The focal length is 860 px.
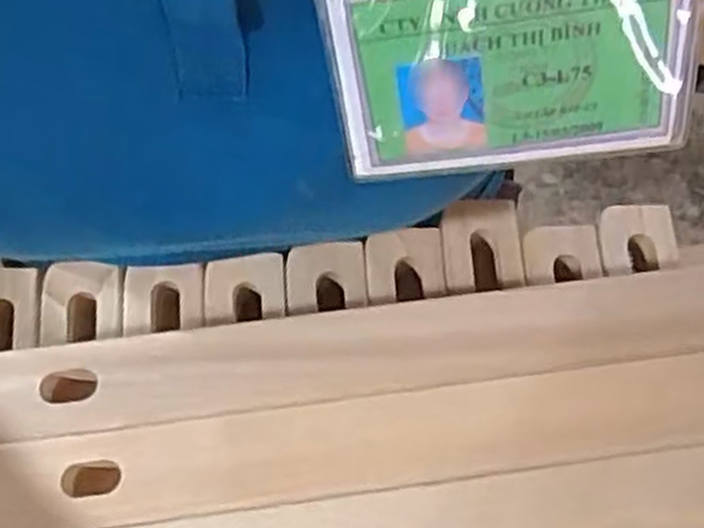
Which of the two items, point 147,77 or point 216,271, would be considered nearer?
point 147,77

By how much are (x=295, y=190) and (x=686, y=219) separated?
1254 millimetres

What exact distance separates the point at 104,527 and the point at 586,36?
0.222 metres

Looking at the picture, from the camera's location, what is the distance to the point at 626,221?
37.3 cm

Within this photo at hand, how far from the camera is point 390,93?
0.240m

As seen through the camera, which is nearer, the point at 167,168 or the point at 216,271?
the point at 167,168

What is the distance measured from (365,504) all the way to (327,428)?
1.20 inches

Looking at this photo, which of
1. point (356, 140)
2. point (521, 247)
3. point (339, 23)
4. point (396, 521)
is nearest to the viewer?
point (339, 23)

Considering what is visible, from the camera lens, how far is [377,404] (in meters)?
0.310

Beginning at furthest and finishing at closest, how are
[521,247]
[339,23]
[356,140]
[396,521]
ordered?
[521,247] > [396,521] > [356,140] > [339,23]

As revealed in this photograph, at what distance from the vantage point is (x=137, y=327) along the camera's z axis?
1.203 feet

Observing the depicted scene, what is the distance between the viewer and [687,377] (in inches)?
11.83

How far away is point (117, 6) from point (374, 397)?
0.156 metres

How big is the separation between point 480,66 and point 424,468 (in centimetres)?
14.1

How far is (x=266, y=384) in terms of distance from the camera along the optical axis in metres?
0.320

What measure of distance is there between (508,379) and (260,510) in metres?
0.098

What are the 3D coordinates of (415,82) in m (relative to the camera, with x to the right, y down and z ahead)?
(0.018, -0.049, 0.236)

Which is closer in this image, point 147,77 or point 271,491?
point 147,77

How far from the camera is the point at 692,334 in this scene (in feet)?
1.001

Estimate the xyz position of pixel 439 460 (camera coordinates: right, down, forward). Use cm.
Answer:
(3.1, 6.9, 29.7)

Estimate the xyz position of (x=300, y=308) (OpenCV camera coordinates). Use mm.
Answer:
(-22, 19, 369)

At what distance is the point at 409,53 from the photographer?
23.0cm

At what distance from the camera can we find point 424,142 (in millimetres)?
249
